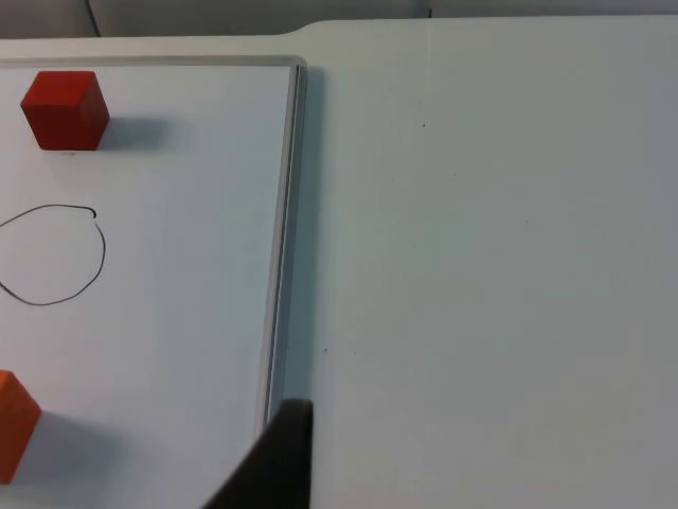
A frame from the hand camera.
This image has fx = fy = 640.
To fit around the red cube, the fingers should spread 7.1 centimeters.
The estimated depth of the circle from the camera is 49.8 centimeters.
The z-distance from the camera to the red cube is 54.2 centimeters.
